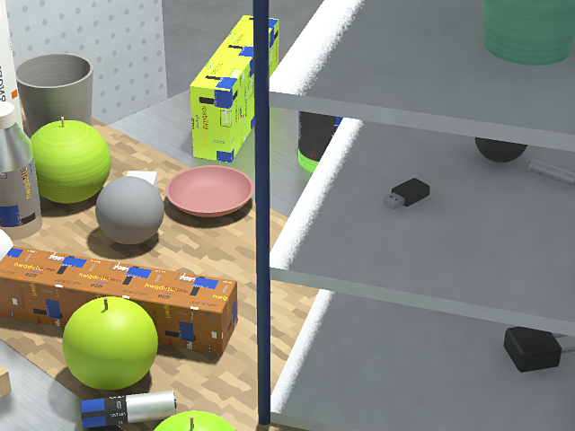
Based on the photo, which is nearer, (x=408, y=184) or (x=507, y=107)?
(x=507, y=107)

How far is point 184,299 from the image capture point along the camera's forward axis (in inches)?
35.67

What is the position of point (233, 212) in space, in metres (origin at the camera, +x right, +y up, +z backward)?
(-0.053, 0.003, -1.094)

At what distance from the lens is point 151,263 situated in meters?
1.02

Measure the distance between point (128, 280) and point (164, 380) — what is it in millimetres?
92

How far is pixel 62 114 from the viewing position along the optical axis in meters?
1.13

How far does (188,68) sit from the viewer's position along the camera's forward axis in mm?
3042

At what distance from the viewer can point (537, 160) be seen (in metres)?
0.89

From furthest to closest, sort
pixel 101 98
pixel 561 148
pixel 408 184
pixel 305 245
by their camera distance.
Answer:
pixel 101 98 > pixel 408 184 > pixel 305 245 > pixel 561 148

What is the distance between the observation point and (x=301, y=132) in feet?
3.77

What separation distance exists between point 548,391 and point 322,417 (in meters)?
0.18

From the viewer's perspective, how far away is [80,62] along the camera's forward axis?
1.17 meters

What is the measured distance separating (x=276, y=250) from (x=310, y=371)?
141 millimetres

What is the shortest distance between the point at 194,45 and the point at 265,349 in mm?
2442

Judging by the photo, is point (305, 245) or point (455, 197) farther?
point (455, 197)

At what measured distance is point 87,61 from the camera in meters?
1.15

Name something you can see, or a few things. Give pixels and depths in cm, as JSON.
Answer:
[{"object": "USB stick", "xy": [407, 193], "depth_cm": 83.2}, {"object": "cup", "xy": [55, 98], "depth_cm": 111.3}]

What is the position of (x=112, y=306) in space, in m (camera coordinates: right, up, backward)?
(-0.135, -0.070, -0.859)
